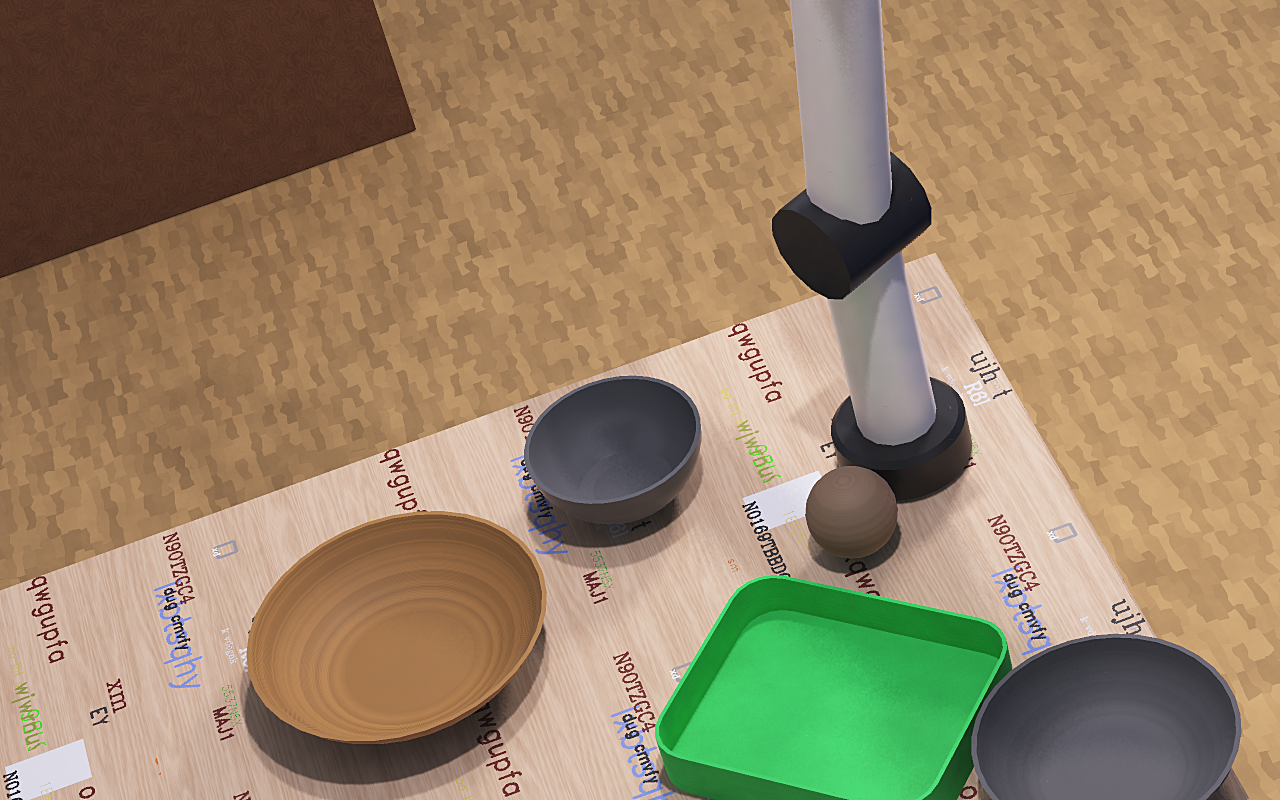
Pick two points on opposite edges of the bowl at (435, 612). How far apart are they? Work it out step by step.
True span: about 19.0 cm
Endpoints: (254, 685), (541, 571)
Span in pixels = sqrt((541 - 254)^2 + (685 - 571)^2) = 309 px
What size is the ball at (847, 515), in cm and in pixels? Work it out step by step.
True span: about 5.5 cm
Endpoints: (819, 544), (883, 480)
Span in pixels = sqrt((883 - 819)^2 + (544 - 480)^2) = 91 px
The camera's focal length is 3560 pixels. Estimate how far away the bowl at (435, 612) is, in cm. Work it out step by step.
Depth = focal length * true span / span in pixels = 3560 * 19.0 / 309 = 218.9 cm
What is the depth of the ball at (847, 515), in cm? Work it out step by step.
Depth = focal length * true span / span in pixels = 3560 * 5.5 / 91 = 215.2 cm
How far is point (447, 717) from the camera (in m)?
2.165
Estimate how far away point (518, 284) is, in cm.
373.5
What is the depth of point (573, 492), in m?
2.288
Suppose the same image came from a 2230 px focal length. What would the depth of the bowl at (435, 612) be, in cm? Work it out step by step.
Depth = focal length * true span / span in pixels = 2230 * 19.0 / 309 = 137.1 cm
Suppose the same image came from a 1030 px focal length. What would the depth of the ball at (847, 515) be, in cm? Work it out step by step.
Depth = focal length * true span / span in pixels = 1030 * 5.5 / 91 = 62.3 cm
